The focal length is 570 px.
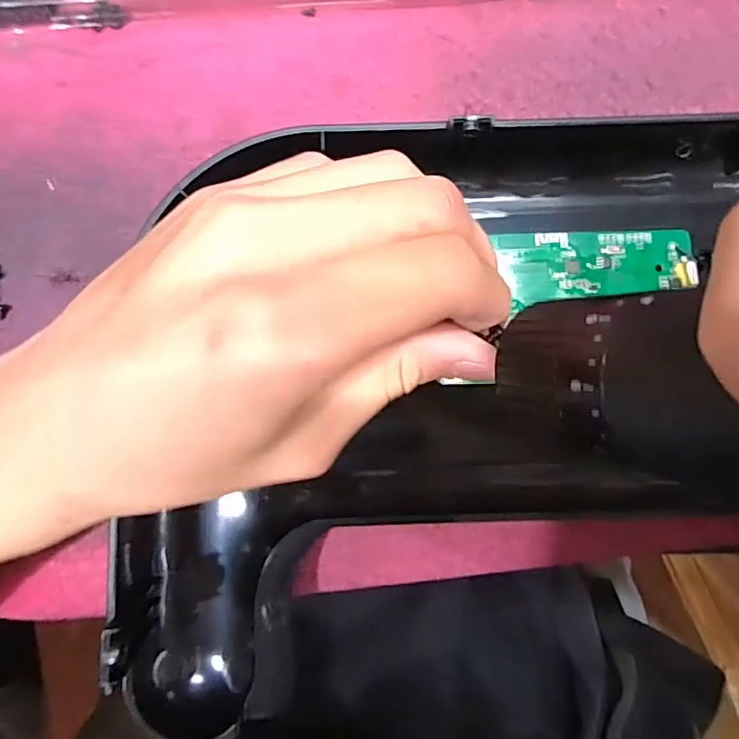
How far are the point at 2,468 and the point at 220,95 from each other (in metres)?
0.172

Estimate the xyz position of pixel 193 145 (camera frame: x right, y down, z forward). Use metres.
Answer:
(-0.077, -0.097, 0.228)

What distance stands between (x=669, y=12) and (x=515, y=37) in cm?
7.2

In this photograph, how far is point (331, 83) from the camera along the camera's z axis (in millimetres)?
235

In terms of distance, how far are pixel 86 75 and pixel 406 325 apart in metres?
0.211

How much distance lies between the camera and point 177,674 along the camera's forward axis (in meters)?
0.220

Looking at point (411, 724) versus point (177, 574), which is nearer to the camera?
point (177, 574)

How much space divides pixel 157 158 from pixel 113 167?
1.9cm

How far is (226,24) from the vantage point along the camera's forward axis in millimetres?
229

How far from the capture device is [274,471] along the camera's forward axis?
0.138 m

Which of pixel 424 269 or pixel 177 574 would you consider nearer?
pixel 424 269

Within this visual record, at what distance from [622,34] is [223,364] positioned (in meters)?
0.252

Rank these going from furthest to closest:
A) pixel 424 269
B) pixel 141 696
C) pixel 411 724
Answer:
pixel 411 724
pixel 141 696
pixel 424 269

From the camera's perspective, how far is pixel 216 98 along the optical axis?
0.753ft

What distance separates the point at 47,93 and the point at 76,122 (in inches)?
0.73

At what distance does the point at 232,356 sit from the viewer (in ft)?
0.340

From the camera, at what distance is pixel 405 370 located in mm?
145

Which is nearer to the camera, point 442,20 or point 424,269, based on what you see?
point 424,269

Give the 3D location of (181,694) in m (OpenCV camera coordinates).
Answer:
(-0.067, 0.110, 0.217)

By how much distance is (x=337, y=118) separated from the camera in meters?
0.235

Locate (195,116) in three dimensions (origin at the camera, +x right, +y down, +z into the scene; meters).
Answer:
(-0.077, -0.111, 0.229)

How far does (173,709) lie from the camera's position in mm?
213

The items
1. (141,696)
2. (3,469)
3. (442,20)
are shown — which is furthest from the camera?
(442,20)
